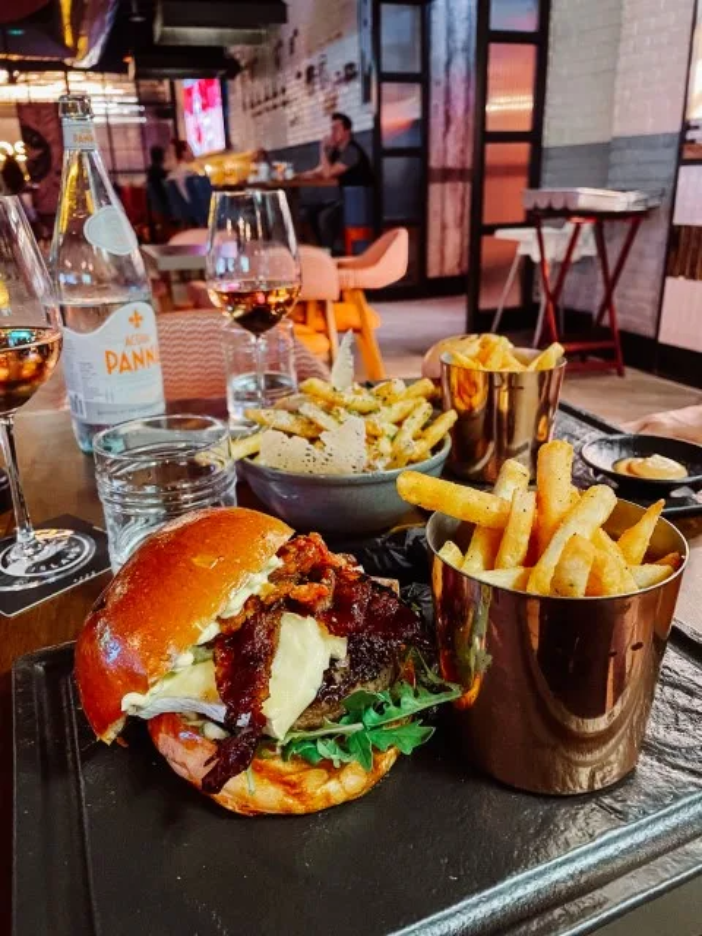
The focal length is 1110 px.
Q: Looking at the picture, what's the actual width of the burger?
Options: 6 cm | 12 cm | 26 cm | 3 cm
A: 12 cm
Q: The pile of fries seen at column 544, row 530 — how long is it?
Options: 6 cm | 10 cm | 3 cm
A: 10 cm
Q: how far the burger bottom bun seen at column 266, row 774 from the burger seen at column 258, row 663
Options: 5 cm | 4 cm
A: 4 cm
